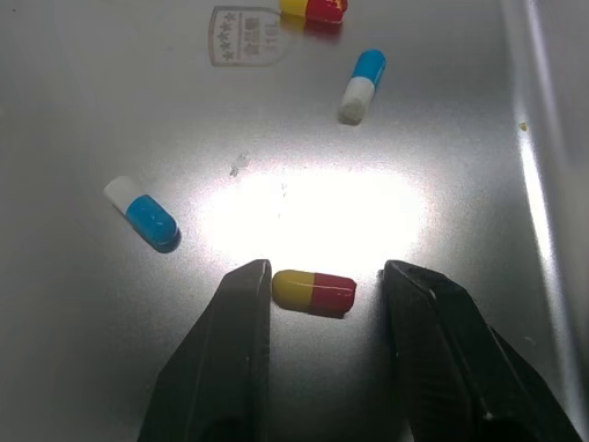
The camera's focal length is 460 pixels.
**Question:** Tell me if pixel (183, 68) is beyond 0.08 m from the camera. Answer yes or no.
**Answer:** Yes.

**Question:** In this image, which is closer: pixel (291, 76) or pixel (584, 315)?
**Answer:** Pixel (584, 315).

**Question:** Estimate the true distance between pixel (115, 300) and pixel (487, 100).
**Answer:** 0.106 m.

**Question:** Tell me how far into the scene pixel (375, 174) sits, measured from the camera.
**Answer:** 0.114 m.

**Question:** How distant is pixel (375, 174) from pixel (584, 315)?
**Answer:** 0.057 m.

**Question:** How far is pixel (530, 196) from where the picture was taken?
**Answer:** 0.112 m.

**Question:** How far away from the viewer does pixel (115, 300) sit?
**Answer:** 0.104 m.

